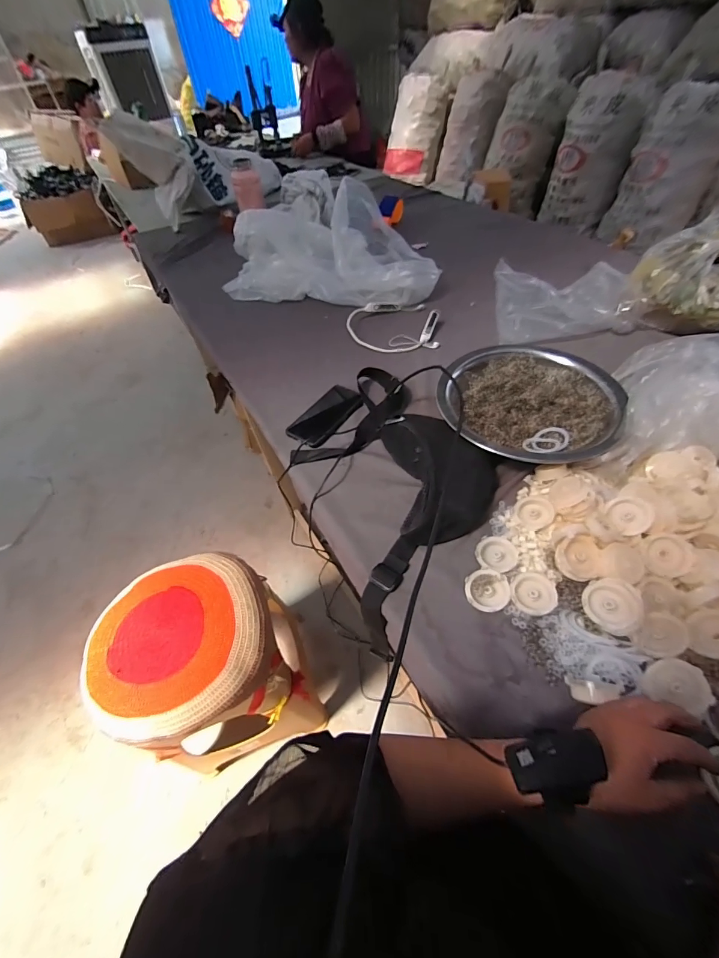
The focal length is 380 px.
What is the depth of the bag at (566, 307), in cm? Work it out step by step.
Opposite edges: (495, 303), (630, 299)
Real size across the view ≈ 31.3 cm
Size in pixels = √((630 − 495)² + (303 − 299)²) = 135 px
Depth = focal length × real size / size in pixels = 380 × 31.3 / 135 = 88.1 cm
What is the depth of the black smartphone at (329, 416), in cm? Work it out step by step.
Opposite edges: (299, 442), (355, 391)
Real size across the view ≈ 14.7 cm
Size in pixels = √((355 − 299)² + (442 − 391)²) = 76 px
Depth = focal length × real size / size in pixels = 380 × 14.7 / 76 = 73.5 cm
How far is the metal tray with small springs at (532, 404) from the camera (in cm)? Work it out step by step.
Opposite edges: (438, 382), (622, 429)
Real size across the view ≈ 33.5 cm
Size in pixels = √((622 − 438)² + (429 − 382)²) = 190 px
Depth = focal length × real size / size in pixels = 380 × 33.5 / 190 = 67.0 cm
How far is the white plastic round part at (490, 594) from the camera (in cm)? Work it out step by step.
Opposite edges: (464, 590), (510, 590)
Real size across the view ≈ 5.9 cm
Size in pixels = 510 − 464 = 46 px
Depth = focal length × real size / size in pixels = 380 × 5.9 / 46 = 48.7 cm
